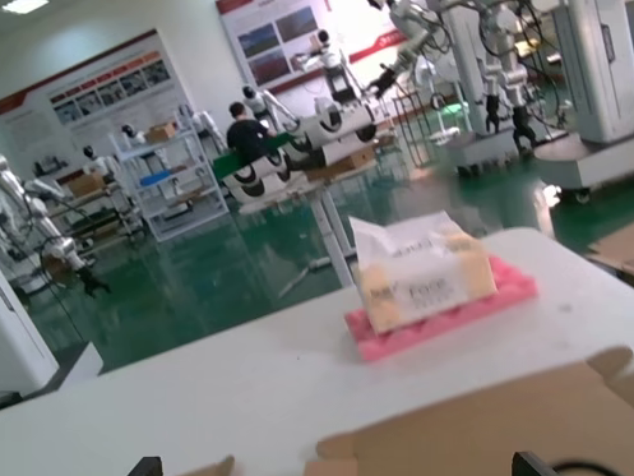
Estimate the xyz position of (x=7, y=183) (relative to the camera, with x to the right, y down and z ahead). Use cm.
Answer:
(-146.2, -25.8, 235.8)

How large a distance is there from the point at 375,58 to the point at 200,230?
9.001 feet

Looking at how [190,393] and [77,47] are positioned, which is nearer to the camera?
[190,393]

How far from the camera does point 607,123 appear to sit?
215.3 centimetres

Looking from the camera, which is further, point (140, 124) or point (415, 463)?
point (140, 124)

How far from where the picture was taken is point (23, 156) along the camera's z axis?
5.873m

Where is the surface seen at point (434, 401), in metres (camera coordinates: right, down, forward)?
(0.117, 0.163, 0.489)

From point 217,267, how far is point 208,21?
3.254m

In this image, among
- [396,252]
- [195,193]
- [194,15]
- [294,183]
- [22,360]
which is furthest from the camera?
[194,15]

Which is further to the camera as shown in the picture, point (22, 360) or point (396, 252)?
point (22, 360)

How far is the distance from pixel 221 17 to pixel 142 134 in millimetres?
1578

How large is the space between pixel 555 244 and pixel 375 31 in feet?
17.980

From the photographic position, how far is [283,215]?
15.523ft

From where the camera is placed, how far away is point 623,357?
0.432 meters

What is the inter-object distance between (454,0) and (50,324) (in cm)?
380.4

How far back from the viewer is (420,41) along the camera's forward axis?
294.6cm

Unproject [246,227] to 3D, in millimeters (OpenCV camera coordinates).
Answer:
(-663, -92, 4751)

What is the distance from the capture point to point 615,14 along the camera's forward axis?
206.8 centimetres

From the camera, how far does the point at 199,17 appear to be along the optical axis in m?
5.660

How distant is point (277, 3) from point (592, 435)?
5.955 metres

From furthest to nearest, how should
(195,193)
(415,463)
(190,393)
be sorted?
(195,193) > (190,393) > (415,463)

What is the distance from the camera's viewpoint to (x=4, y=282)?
2149 mm

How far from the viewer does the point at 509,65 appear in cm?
216.3
